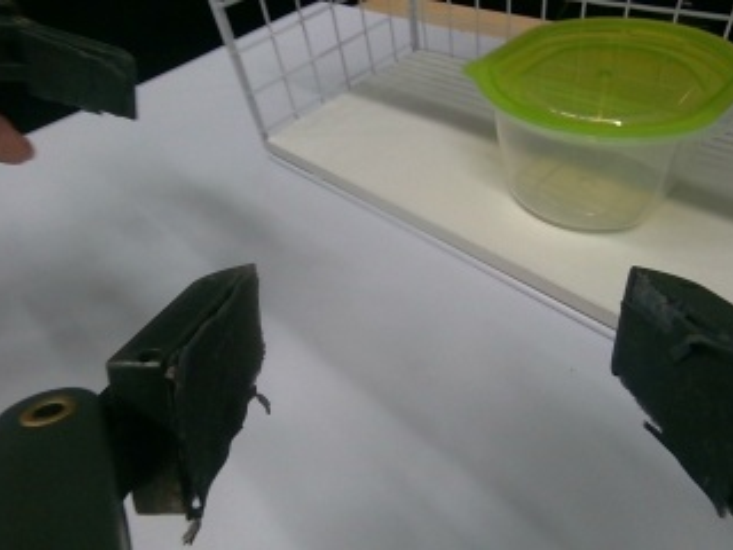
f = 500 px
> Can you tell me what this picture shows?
A robot gripper's dark, worn jaws are over a pale surface, with a clear container topped by a green lid sitting in a white wire rack behind them.
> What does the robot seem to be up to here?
Possibly reaching for a food container
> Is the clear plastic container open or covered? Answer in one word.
Covered
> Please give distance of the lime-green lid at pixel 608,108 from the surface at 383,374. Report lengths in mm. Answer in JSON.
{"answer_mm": 141}
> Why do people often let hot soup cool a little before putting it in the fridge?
Very hot food can warm up the fridge and the other food stored inside it.
